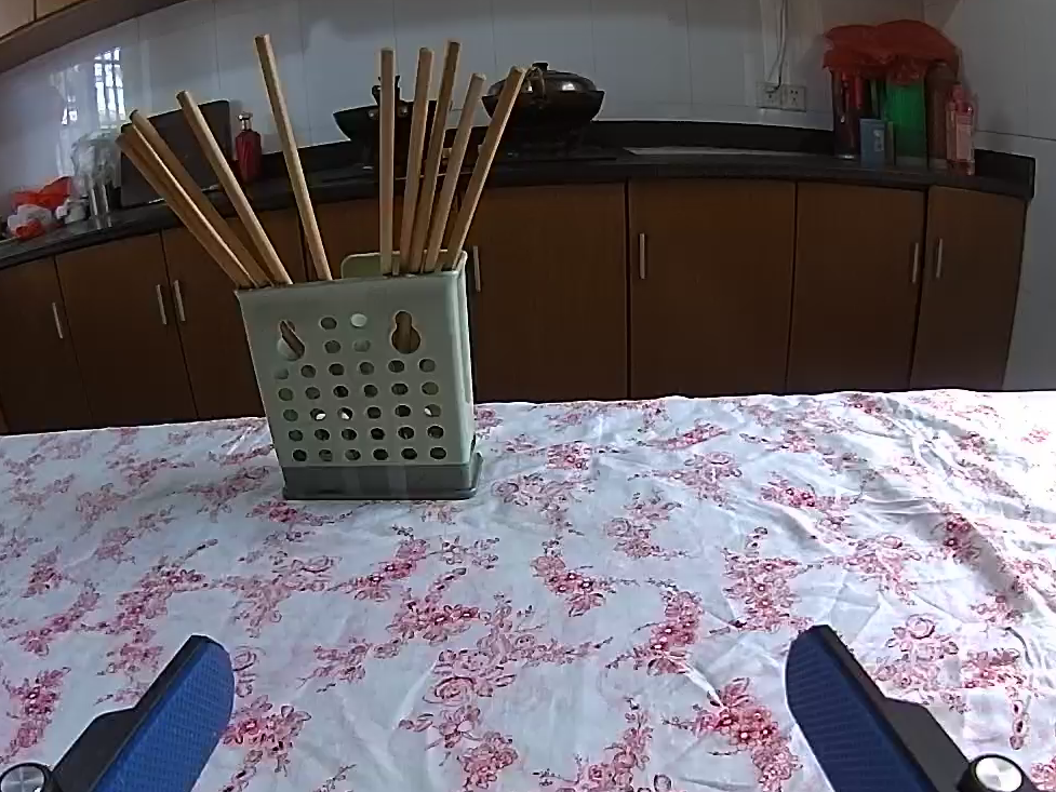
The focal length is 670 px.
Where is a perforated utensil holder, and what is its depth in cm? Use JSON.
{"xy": [359, 361], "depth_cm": 37.6}
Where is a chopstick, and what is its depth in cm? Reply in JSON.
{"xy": [269, 258], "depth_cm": 34.3}
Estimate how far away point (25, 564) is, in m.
0.354
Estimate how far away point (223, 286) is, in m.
1.506
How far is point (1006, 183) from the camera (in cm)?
132.7
